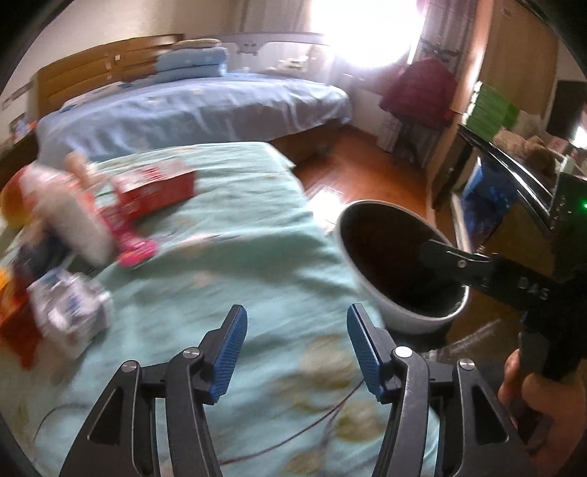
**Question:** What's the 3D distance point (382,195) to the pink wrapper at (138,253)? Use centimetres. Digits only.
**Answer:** 130.6

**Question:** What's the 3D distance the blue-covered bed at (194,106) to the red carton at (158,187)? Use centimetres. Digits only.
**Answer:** 41.0

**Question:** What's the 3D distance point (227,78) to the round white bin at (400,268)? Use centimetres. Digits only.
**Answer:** 147.1

